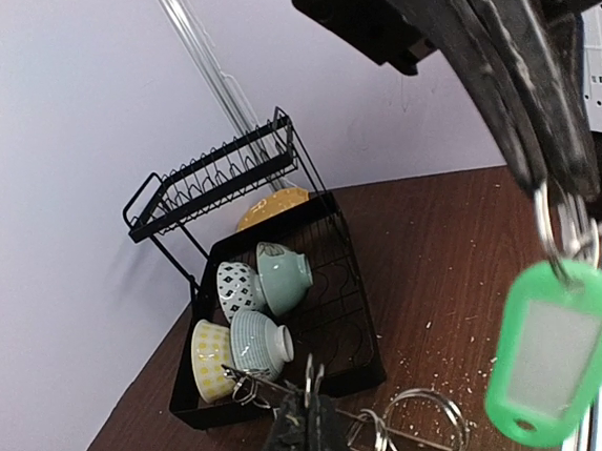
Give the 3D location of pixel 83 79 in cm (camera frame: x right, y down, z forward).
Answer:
(-43.4, -29.1, 57.4)

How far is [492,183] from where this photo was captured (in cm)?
58.0

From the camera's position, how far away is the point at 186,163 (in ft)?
2.52

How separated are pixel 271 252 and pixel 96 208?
0.36 m

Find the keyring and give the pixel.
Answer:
(399, 433)

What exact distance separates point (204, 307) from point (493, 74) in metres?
0.61

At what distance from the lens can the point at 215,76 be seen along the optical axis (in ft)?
2.68

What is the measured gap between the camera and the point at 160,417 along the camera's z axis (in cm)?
50.0

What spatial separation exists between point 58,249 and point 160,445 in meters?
0.38

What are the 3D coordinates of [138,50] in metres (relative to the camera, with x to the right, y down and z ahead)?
(-0.365, -0.391, 0.671)

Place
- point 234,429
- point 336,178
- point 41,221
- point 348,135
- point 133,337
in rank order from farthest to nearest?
point 336,178 → point 348,135 → point 133,337 → point 41,221 → point 234,429

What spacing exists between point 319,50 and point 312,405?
725 millimetres

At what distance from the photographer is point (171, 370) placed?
587 millimetres

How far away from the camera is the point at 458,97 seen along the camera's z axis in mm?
609

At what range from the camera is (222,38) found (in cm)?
75.4

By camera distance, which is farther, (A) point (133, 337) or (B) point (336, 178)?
(B) point (336, 178)

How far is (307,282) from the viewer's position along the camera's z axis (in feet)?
1.71

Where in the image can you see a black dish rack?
(210, 170)

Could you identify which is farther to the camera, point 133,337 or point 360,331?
point 133,337
